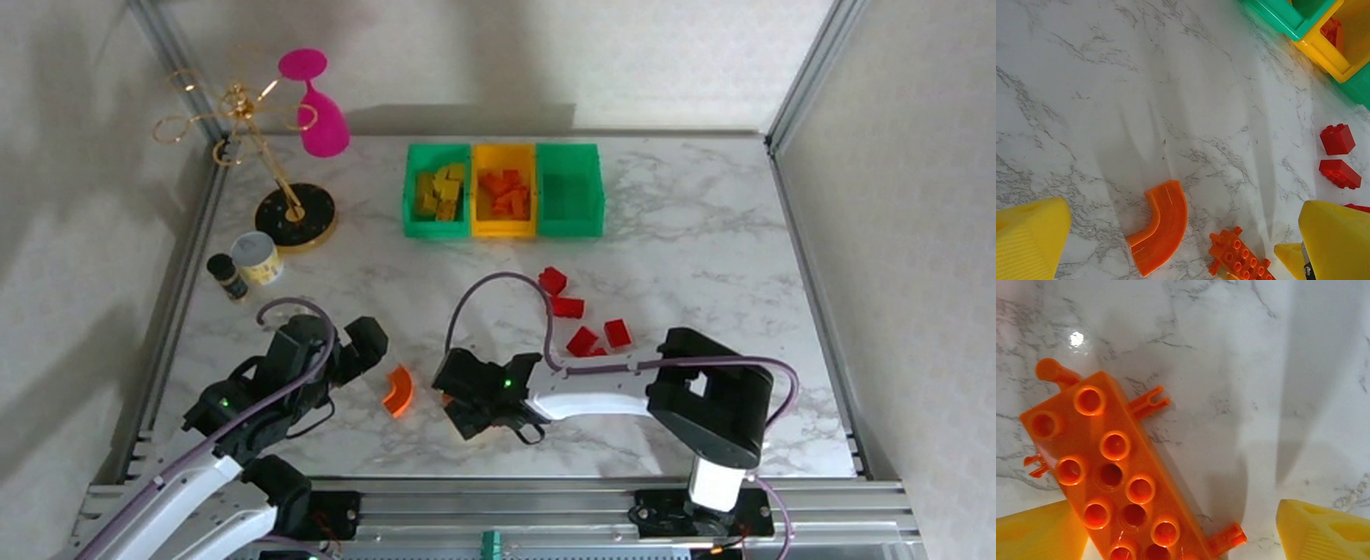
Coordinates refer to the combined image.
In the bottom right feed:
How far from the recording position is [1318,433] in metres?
0.099

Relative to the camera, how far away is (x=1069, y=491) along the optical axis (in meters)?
0.075

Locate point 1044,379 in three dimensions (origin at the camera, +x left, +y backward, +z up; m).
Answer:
(0.048, -0.079, 0.015)

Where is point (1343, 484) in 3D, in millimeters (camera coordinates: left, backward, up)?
(-70, -100, -28)

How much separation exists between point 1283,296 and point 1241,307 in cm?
1.9

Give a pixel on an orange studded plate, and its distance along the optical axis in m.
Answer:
(1107,478), 0.078 m

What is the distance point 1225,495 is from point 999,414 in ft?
0.321

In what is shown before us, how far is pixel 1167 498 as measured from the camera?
78 millimetres

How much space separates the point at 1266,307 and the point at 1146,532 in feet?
0.328

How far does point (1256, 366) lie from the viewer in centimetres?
9.6

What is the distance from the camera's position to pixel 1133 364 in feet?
0.307

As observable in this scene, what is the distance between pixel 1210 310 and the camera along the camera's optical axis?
0.095 meters

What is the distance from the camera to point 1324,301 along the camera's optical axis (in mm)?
97

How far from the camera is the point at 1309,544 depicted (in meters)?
0.071

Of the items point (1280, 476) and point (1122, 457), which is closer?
point (1122, 457)

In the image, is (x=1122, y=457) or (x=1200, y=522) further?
(x=1200, y=522)

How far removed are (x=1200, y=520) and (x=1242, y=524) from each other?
1.8 centimetres
